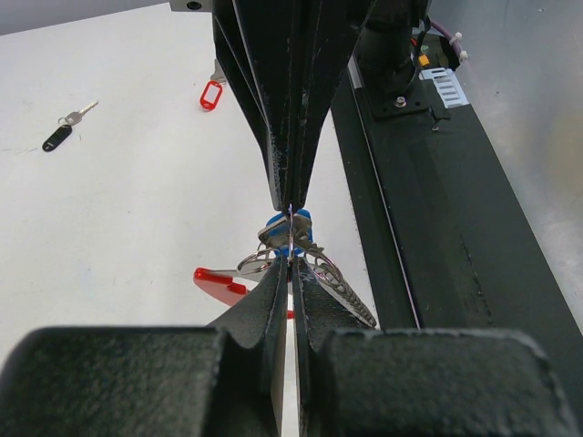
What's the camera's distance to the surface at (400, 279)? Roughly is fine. 0.35 m
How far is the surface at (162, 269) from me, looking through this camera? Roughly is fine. 0.38 m
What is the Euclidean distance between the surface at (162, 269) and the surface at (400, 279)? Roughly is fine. 0.25 m
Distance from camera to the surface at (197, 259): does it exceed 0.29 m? yes
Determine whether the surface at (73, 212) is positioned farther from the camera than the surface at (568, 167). yes
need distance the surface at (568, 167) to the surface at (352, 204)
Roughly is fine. 0.23 m
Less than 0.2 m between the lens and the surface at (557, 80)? no
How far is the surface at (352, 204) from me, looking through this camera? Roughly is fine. 0.39 m
